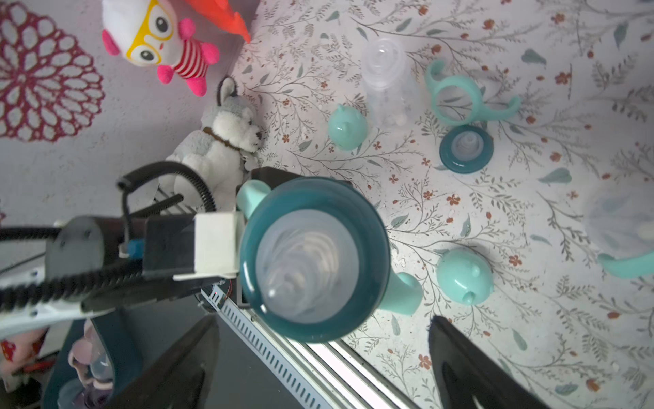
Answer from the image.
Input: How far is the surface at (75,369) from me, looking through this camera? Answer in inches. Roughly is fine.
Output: roughly 24 in
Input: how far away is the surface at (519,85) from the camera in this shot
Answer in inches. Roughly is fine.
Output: roughly 13 in
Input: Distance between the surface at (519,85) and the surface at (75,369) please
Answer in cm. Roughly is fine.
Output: roughly 115 cm
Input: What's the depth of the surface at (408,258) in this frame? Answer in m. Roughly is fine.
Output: roughly 0.36 m
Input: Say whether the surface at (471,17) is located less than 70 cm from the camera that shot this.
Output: yes
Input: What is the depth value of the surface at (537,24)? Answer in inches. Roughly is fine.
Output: roughly 13 in
